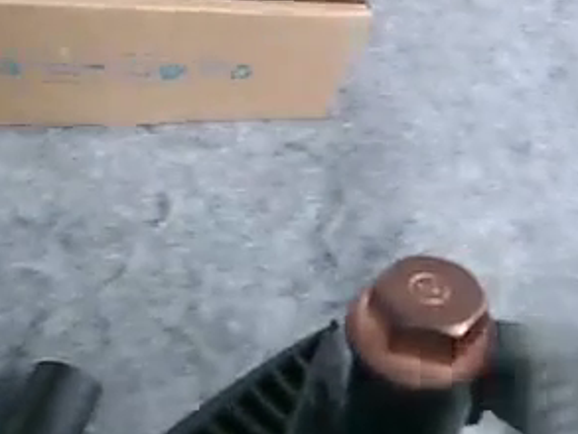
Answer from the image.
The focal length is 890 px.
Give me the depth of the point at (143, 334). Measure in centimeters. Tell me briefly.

Depth: 24.5 centimeters.

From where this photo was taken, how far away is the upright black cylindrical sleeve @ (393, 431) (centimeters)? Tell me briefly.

11.5 centimeters, roughly.

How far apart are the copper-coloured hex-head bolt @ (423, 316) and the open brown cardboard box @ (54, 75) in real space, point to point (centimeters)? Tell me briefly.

They're about 17.5 centimeters apart.

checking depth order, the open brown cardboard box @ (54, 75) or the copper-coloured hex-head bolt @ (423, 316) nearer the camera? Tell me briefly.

The copper-coloured hex-head bolt.

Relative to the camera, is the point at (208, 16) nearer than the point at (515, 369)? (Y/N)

N

